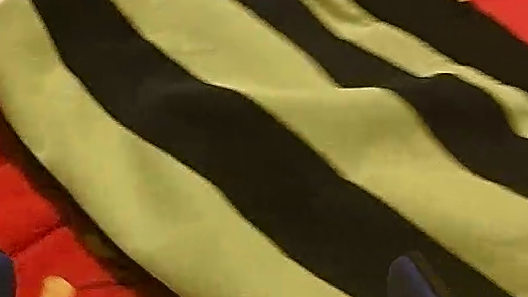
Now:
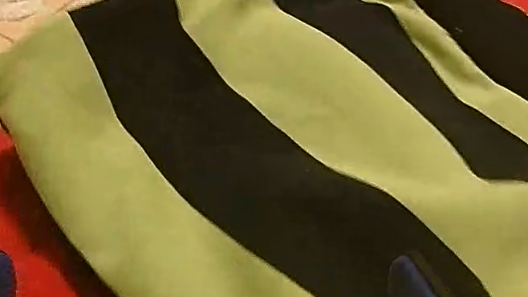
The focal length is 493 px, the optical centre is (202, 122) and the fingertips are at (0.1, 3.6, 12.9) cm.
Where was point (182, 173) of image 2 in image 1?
[105, 95]
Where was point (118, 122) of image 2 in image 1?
[62, 65]
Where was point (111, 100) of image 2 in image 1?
[57, 51]
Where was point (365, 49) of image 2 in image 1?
[252, 0]
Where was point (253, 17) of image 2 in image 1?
out of view
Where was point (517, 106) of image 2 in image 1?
[393, 38]
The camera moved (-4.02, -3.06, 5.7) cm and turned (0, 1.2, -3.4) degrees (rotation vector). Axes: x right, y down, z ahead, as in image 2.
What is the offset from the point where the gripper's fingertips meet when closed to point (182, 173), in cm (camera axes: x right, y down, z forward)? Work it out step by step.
Match in image 1: (105, 95)
Lens distortion: small
With the camera's turn undone = (105, 95) rotated by (0, -1.2, 3.4) degrees = (96, 89)
Parallax in x = 96 - 182 = -86 px
Pixels from centre = 96 - 202 = -106 px
Depth = (focal length * move right - pixels from centre * move ahead) / parallax = (493 * (-4.02) - (-106) * 5.7) / (-86) = (-1981.86 - (-604.2)) / (-86) = -1377.66 / (-86) = 16.0 cm
Right of the camera = (x - centre x) * depth / focal length = (182 - 202) * 16.0 / 493 = -0.6 cm
Down from the camera = (y - centre y) * depth / focal length = (173 - 122) * 16.0 / 493 = 1.7 cm
Offset = (right, down, depth) - fingertips = (-0.6, 1.7, 16.0) - (0.1, 3.6, 12.9) = (-0.7, -1.9, 3.1) cm
Between the fingers? no
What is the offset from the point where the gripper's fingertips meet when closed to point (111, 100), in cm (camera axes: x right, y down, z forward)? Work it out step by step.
Match in image 1: (57, 51)
Lens distortion: too large to triangulate
Depth ~ 16.1 cm
Right of the camera = (x - centre x) * depth / focal length = (111 - 202) * 16.1 / 493 = -3.0 cm
Down from the camera = (y - centre y) * depth / focal length = (100 - 122) * 16.1 / 493 = -0.7 cm
Offset = (right, down, depth) - fingertips = (-3.0, -0.7, 16.1) - (0.1, 3.6, 12.9) = (-3.1, -4.3, 3.2) cm
Between the fingers? no
